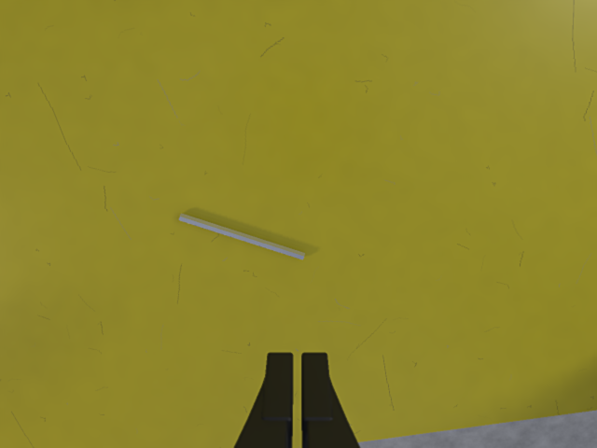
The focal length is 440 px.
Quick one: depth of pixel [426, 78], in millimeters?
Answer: 232 millimeters.
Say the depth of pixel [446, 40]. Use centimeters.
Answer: 22.5 centimeters.
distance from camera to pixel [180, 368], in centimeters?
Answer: 30.8 centimeters.
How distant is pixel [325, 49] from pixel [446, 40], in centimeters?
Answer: 6.2 centimeters.
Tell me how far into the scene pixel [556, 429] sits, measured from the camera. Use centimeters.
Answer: 142.3 centimeters.
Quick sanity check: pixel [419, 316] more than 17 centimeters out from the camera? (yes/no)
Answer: Yes.
